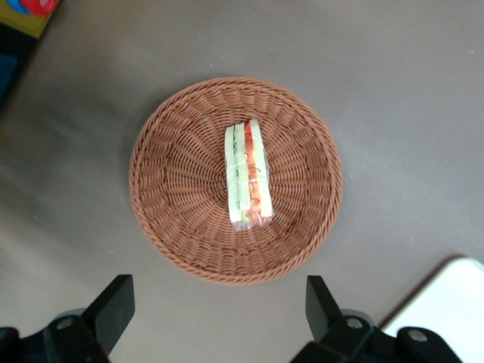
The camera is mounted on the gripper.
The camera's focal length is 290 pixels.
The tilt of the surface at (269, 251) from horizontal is 61 deg.
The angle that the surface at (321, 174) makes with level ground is 63 deg.
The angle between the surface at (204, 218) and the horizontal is 4 deg.
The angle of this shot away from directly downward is 12 deg.
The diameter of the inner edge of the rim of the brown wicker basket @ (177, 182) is 0.27m.
